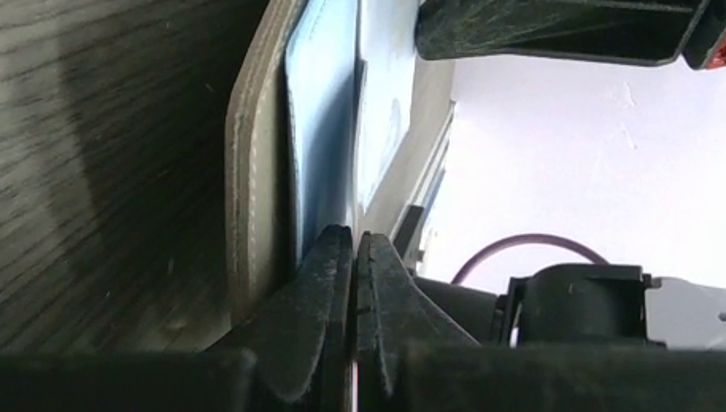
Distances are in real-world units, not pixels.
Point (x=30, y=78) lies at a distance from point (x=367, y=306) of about 2.1 inches.
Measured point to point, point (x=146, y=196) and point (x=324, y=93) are 1.4 inches apart.
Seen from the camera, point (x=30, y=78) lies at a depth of 3.1 inches.
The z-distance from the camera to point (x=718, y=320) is 13.6 inches.
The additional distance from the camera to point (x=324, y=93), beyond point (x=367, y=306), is 1.0 inches.
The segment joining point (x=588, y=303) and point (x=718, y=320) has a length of 2.5 inches.
